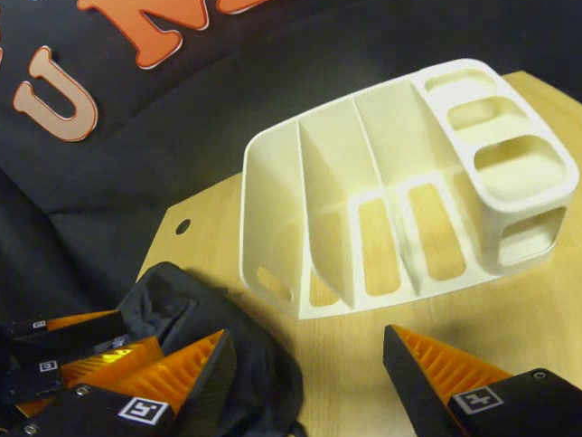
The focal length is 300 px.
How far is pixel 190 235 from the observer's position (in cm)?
67.8

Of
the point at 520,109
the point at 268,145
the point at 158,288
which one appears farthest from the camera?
the point at 158,288

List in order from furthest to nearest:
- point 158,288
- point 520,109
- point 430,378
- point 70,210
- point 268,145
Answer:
point 70,210 > point 158,288 > point 268,145 > point 520,109 > point 430,378

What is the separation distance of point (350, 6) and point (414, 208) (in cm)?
39.7

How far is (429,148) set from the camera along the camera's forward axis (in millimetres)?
367

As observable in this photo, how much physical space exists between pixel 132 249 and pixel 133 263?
2.57 inches

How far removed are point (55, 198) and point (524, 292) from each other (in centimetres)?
126.0

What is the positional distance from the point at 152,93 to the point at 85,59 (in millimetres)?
198

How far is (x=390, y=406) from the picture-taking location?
0.699ft

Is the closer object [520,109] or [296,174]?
[520,109]

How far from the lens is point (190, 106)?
55.6cm

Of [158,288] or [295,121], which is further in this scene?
[158,288]

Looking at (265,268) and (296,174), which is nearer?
(265,268)

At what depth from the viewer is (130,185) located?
779mm

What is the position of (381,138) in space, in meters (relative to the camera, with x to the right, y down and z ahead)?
(0.123, -0.123, 0.369)

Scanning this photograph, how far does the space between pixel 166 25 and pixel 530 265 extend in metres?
0.673

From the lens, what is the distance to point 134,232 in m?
0.974

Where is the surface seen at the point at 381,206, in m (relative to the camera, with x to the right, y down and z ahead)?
(0.134, -0.020, 0.414)

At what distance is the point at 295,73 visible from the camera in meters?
0.492

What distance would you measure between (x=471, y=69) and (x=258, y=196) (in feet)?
1.061

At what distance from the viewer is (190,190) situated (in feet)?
2.644

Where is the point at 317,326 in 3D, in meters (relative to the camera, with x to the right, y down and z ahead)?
(0.032, 0.149, 0.332)

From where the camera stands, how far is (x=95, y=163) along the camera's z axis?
68.7 cm
